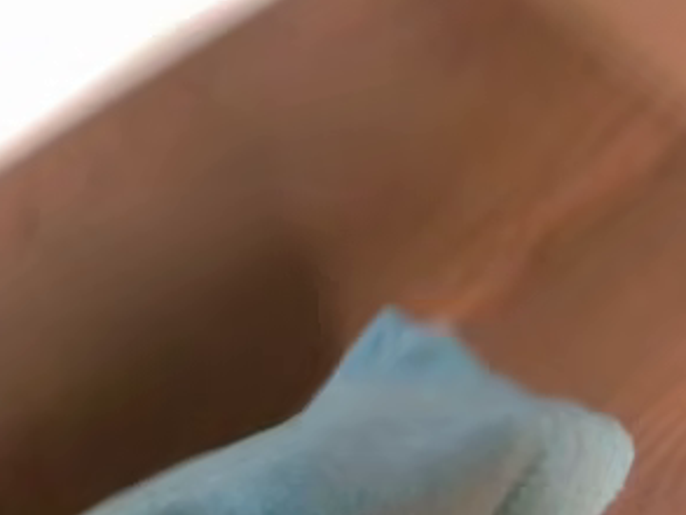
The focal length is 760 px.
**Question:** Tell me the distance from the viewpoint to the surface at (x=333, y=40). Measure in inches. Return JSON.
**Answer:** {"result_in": 25.5}

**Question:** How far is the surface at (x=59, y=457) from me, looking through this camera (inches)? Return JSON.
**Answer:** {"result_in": 20.0}

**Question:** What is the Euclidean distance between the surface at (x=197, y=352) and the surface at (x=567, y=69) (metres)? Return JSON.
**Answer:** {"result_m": 0.353}

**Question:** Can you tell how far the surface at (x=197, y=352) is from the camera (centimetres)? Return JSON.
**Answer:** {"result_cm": 53.4}

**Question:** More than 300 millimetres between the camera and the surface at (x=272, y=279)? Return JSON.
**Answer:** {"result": true}

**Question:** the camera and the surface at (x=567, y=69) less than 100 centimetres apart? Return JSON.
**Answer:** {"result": true}

